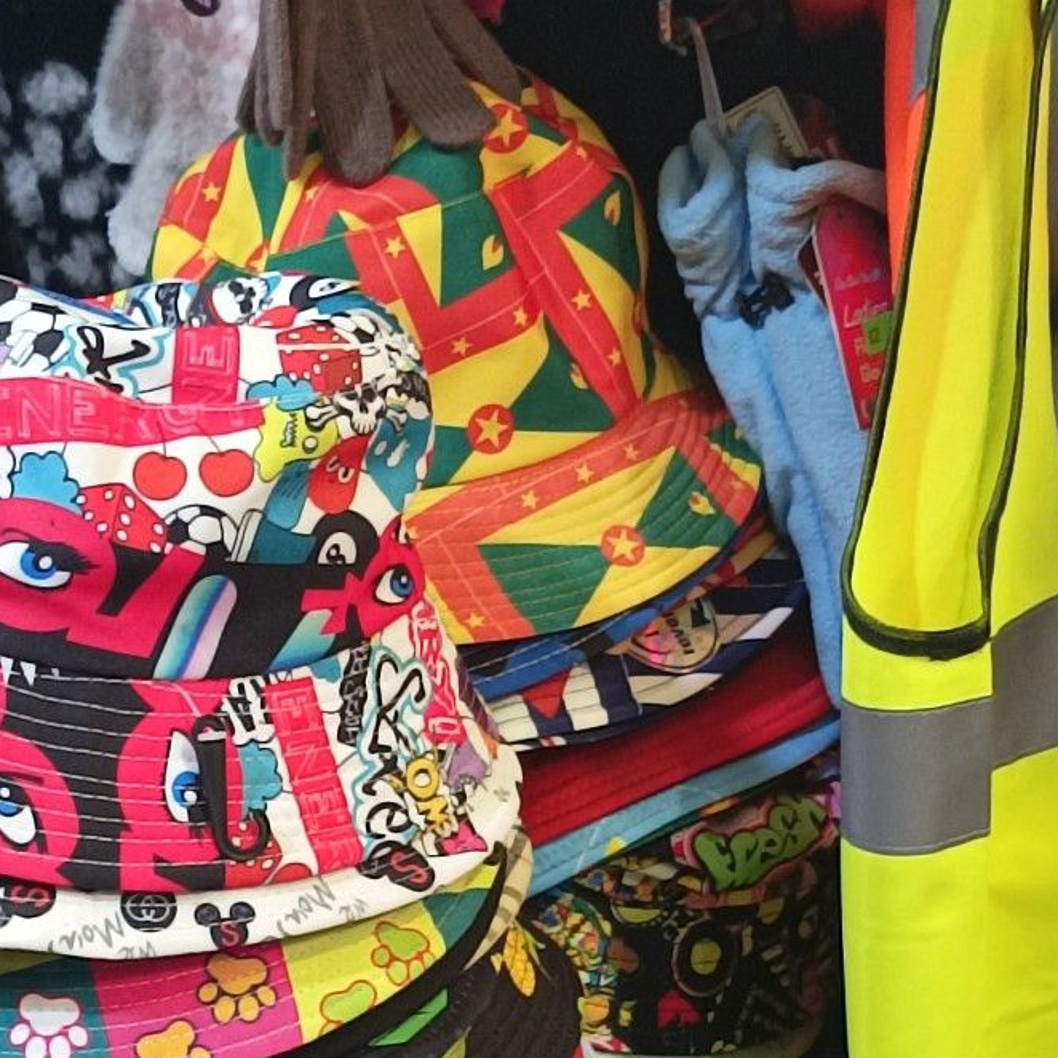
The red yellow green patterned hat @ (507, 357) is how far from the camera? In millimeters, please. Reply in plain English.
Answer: From where the picture was taken, the red yellow green patterned hat @ (507, 357) is about 1310 mm away.
